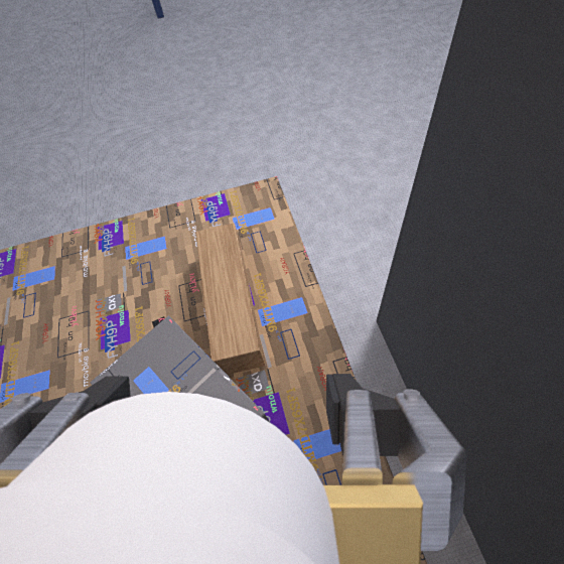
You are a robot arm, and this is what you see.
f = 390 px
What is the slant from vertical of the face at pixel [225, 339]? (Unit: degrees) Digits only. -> 90
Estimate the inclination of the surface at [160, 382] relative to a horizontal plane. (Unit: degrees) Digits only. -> 0
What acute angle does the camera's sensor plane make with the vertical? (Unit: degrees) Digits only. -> 58
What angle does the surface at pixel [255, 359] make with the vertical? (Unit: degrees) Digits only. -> 0
